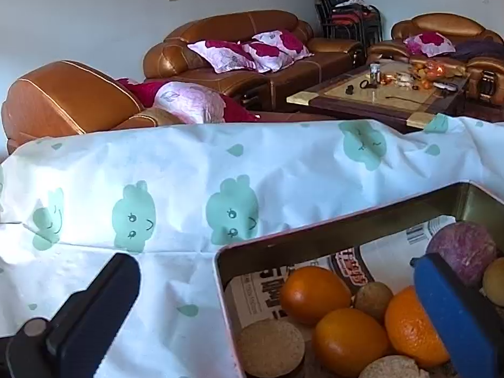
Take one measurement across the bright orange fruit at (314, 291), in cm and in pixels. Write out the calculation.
Physical span: about 3.7 cm
Edges: (282, 308), (340, 278)
Apparent span = sqrt((340 - 282)^2 + (308 - 278)^2) = 65 px
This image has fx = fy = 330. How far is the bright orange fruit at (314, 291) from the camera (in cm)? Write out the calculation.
Distance = focal length * physical span / apparent span = 330 * 3.7 / 65 = 18.8 cm
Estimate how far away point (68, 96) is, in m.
1.01
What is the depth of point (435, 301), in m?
0.09
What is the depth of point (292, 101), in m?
1.70
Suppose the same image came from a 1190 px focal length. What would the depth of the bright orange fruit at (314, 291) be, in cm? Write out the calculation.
Distance = focal length * physical span / apparent span = 1190 * 3.7 / 65 = 67.7 cm
